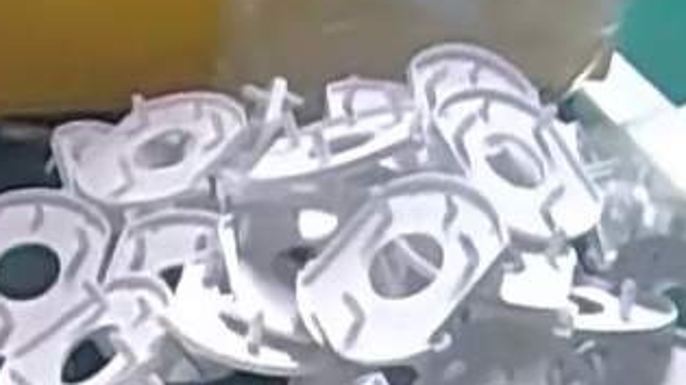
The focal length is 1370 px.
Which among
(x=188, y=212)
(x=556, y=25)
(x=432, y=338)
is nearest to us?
(x=432, y=338)

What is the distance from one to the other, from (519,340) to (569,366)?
2.3 centimetres

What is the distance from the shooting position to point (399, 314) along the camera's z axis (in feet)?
1.42

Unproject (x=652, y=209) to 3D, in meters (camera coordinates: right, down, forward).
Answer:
(0.109, 0.006, 0.481)

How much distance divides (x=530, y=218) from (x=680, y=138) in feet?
0.68

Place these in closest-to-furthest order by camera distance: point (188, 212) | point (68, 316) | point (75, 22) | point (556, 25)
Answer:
point (68, 316) < point (188, 212) < point (75, 22) < point (556, 25)

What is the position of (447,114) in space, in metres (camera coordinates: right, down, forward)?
(0.039, -0.029, 0.508)

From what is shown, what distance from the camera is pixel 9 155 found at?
65.8 cm

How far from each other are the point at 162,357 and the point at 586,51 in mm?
321

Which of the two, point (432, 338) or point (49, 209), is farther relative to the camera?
point (49, 209)

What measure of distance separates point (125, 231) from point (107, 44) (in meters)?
0.20

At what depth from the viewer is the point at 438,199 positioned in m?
0.46

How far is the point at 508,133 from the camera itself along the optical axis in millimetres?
535

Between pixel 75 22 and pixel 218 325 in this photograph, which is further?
pixel 75 22

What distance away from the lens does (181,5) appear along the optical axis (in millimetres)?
658

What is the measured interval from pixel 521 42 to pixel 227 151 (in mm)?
255

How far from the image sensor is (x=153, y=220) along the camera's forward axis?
528 mm

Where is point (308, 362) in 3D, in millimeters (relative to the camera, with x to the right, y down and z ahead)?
(-11, 56, 449)

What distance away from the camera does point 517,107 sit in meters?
0.54

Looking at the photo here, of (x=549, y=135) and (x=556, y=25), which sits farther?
(x=556, y=25)

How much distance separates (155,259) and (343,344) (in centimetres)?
11.1

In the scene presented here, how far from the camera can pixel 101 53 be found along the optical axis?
0.71 metres

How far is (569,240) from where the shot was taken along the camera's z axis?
0.49 meters
